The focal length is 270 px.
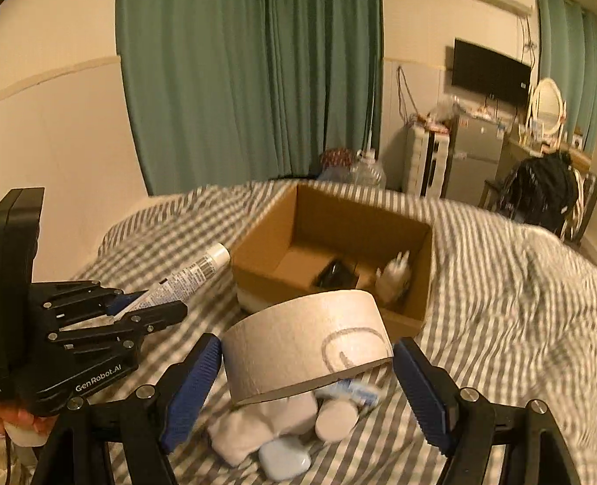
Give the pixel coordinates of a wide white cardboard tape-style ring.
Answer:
(308, 344)

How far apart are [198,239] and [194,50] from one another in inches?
45.44

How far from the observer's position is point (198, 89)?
1134 millimetres

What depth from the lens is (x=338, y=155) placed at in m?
2.239

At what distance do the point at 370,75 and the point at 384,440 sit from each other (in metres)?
2.410

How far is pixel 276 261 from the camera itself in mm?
421

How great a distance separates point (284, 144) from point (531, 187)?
1963 millimetres

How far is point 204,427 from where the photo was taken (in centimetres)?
23.3

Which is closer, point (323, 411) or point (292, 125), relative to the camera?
point (323, 411)

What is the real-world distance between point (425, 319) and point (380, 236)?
0.186 meters

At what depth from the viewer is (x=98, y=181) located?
0.637 m

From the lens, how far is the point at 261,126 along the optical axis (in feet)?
6.731

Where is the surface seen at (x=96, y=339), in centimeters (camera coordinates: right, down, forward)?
(-11.7, 5.2, 11.5)

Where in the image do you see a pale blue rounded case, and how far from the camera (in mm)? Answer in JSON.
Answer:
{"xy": [284, 458], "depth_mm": 199}

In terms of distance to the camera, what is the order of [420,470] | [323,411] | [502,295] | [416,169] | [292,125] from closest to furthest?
[420,470]
[323,411]
[502,295]
[416,169]
[292,125]

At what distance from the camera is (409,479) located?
146 mm

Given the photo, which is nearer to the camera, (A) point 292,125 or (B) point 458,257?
(B) point 458,257

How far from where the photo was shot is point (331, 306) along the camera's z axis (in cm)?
10.1

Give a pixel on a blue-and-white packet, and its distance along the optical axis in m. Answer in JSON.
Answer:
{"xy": [359, 393], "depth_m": 0.250}

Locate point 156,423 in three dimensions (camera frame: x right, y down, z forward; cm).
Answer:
(-4.3, 5.2, 5.8)
